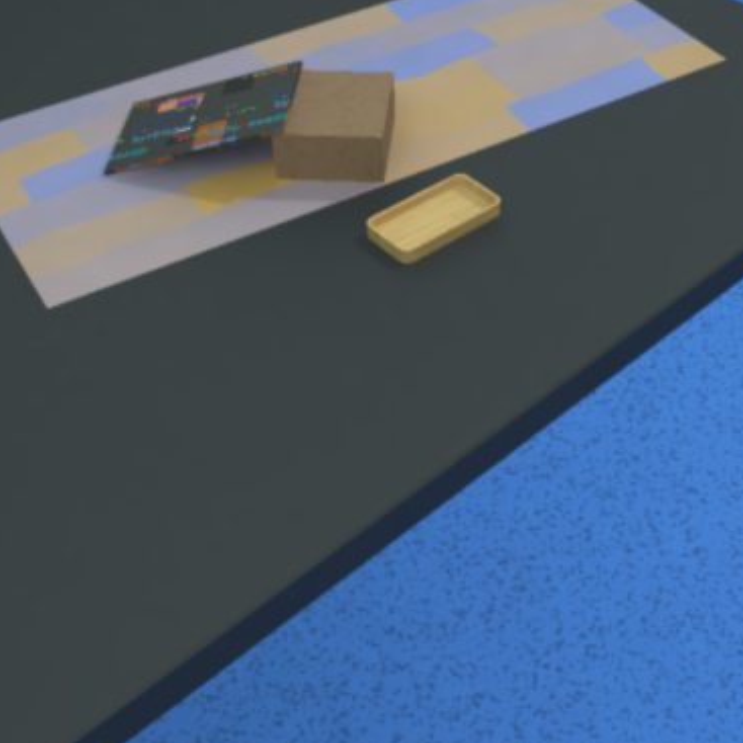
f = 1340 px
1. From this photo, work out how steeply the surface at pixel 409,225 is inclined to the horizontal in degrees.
1
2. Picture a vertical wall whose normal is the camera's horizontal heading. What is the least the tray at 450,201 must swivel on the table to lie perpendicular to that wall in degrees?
54
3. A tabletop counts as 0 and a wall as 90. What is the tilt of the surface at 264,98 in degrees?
17
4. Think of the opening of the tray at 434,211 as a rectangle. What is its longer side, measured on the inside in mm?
78
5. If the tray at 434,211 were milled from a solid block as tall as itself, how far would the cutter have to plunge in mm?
8
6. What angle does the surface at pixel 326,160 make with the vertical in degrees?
0
